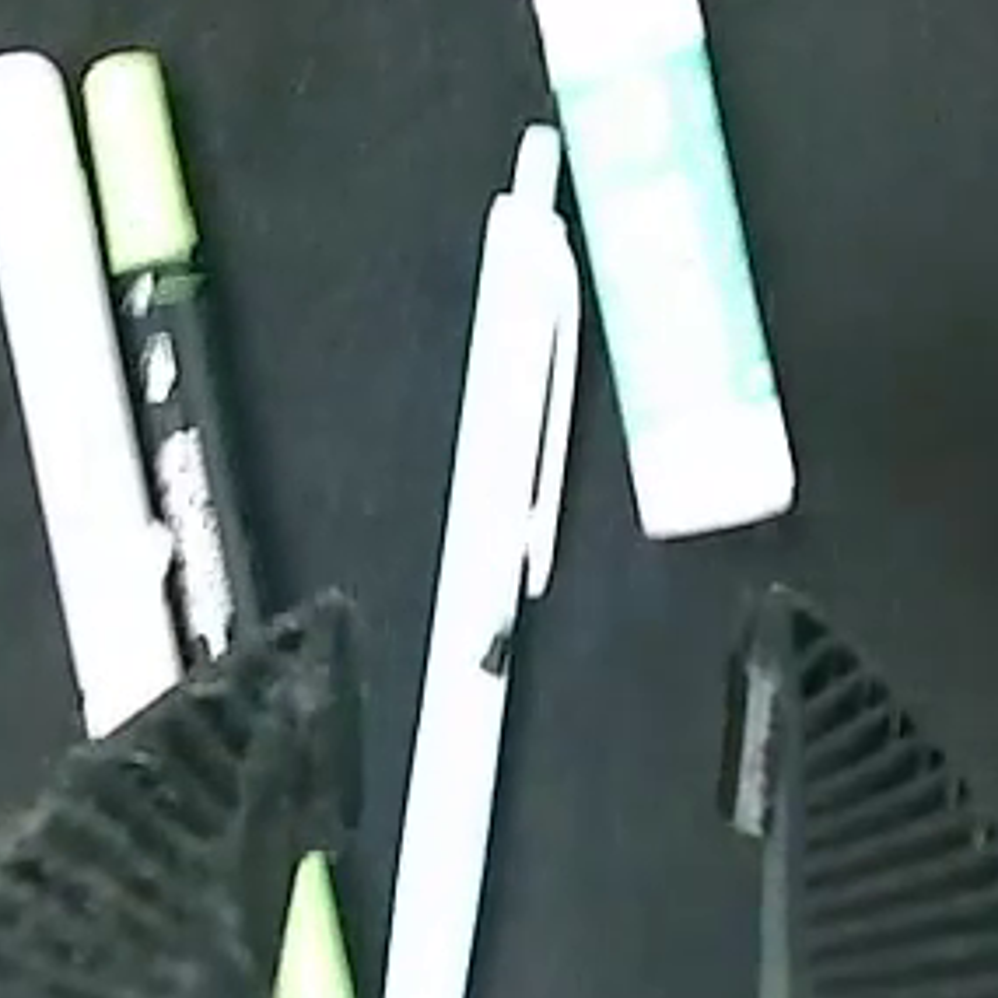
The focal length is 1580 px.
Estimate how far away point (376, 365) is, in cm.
21.8
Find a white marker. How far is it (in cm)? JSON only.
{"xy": [68, 411], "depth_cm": 20.8}
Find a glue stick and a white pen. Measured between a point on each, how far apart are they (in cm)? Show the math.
Glue stick: at (653, 253), depth ≈ 20.9 cm
White pen: at (488, 569), depth ≈ 21.7 cm
Difference across the image ≈ 4.7 cm
Depth difference = 21.7 - 20.9 = 0.8 cm
Distance = √(difference across the image² + depth difference²) = √(4.7² + 0.8²) = 4.8 cm
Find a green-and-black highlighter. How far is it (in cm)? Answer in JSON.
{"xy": [190, 491], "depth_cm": 21.0}
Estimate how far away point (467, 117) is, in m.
0.22
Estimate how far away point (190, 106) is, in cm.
21.5
